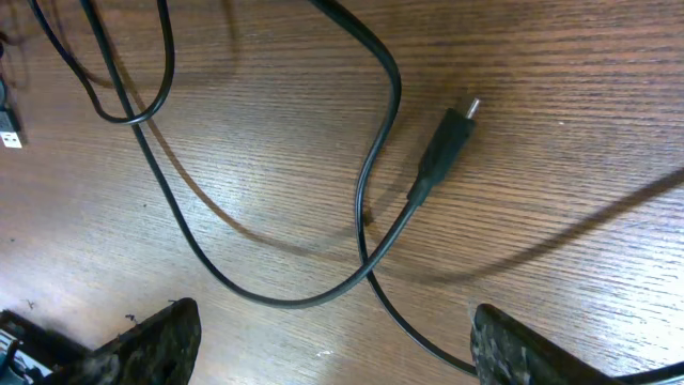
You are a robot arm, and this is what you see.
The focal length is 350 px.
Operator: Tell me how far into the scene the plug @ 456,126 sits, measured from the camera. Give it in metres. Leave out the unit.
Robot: 0.116
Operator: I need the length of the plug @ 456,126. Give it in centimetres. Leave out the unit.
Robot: 4.2
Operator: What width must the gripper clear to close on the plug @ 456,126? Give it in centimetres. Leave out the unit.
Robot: 1.1
